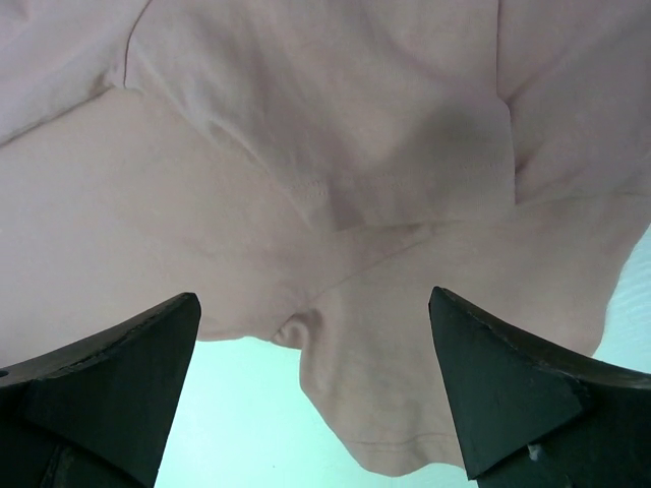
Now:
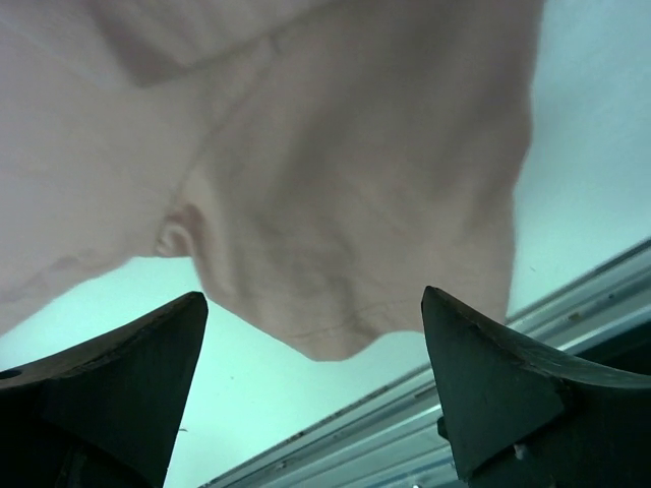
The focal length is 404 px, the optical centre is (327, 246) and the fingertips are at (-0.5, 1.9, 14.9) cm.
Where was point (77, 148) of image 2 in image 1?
[249, 246]
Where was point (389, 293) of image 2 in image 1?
[449, 427]
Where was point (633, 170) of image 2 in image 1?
out of view
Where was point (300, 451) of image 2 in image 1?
out of view
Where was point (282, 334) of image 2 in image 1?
[348, 438]
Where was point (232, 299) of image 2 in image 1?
[322, 396]
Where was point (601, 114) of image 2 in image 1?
out of view
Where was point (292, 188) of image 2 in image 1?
[405, 323]
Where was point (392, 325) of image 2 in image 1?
[442, 456]
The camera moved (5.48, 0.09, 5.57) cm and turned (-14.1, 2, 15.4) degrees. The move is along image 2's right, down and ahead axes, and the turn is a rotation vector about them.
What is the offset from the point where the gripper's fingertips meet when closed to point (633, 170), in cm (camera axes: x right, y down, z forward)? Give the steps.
Match in image 1: out of view, so can't triangulate
Depth by eye ≈ 15.6 cm
Right of the camera ≈ 12.0 cm
Down from the camera ≈ -3.0 cm
From the fingertips = (right, down, depth) − fingertips = (12.0, -3.0, 15.6) − (-0.5, 1.9, 14.9) = (12.5, -4.9, 0.7) cm
Is that point where the fingertips would close? no
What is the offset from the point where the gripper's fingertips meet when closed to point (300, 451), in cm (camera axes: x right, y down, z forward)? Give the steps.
Match in image 1: out of view, so can't triangulate
Depth by eye ≈ 34.4 cm
Right of the camera = (x − centre x) × depth ÷ focal length = (300 − 327) × 34.4 ÷ 404 = -2.3 cm
Down from the camera = (y − centre y) × depth ÷ focal length = (451 − 246) × 34.4 ÷ 404 = 17.5 cm
From the fingertips = (right, down, depth) − fingertips = (-2.3, 17.5, 34.4) − (-0.5, 1.9, 14.9) = (-1.8, 15.6, 19.5) cm
Is that point where the fingertips would close? no
